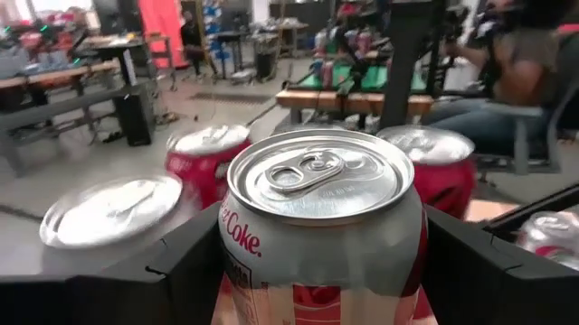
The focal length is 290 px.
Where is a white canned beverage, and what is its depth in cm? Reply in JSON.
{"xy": [322, 218], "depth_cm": 6.9}
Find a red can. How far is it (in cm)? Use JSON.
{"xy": [439, 150], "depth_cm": 16.7}
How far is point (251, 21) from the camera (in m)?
5.43
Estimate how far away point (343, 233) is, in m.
0.07
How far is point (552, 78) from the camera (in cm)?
118.5
